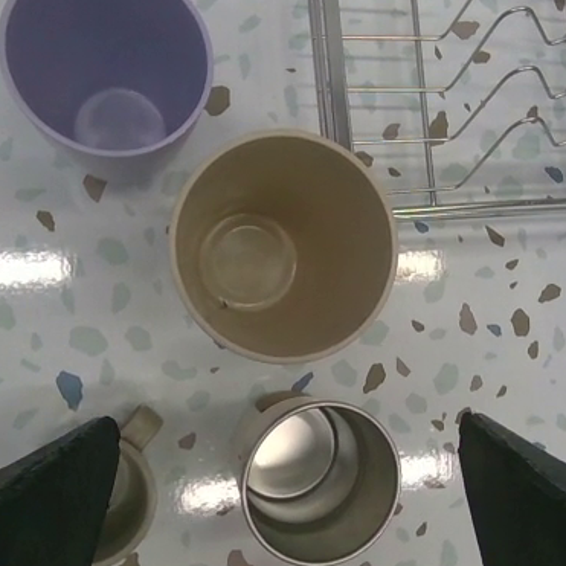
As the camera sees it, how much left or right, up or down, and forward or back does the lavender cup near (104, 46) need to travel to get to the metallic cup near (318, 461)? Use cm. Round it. right: 10 cm, down: 21 cm and forward: 8 cm
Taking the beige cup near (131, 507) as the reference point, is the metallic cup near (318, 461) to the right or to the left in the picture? right
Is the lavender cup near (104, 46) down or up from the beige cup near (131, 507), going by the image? up
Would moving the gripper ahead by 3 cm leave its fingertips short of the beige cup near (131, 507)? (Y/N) Y
